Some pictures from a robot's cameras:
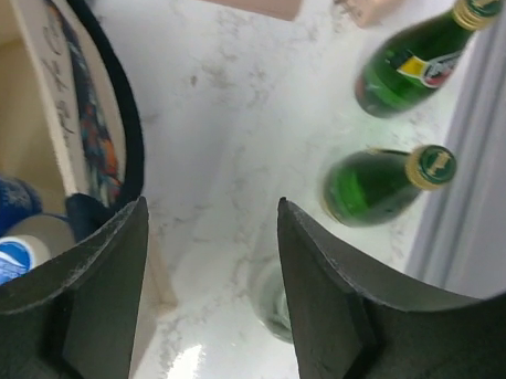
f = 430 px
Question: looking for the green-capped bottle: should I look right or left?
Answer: right

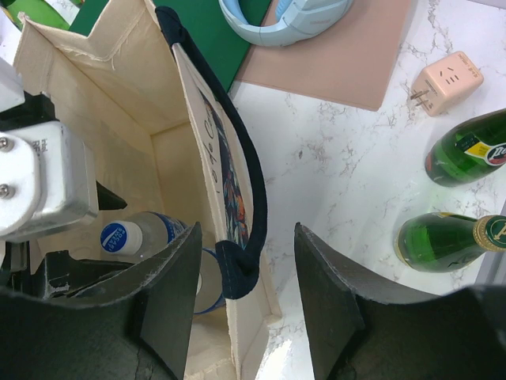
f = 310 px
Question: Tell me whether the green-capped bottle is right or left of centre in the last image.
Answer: right

